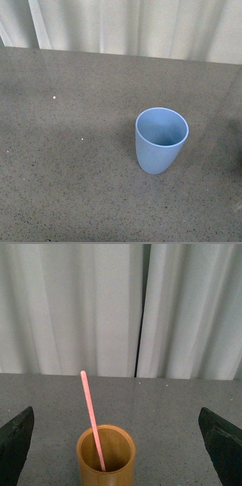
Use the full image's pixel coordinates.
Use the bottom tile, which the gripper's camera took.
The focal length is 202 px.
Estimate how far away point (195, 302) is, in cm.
53.2
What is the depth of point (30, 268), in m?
0.504
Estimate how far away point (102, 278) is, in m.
0.508
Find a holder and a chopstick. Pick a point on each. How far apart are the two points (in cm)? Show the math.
Holder: pixel (84, 470), depth ≈ 25.6 cm
Chopstick: pixel (92, 420), depth ≈ 29.4 cm
Offset in the image plane ≈ 5.4 cm
Depth offset = 29.4 - 25.6 = 3.8 cm
Total distance = √(offset in the image plane² + depth offset²) = √(5.4² + 3.8²) = 6.6 cm
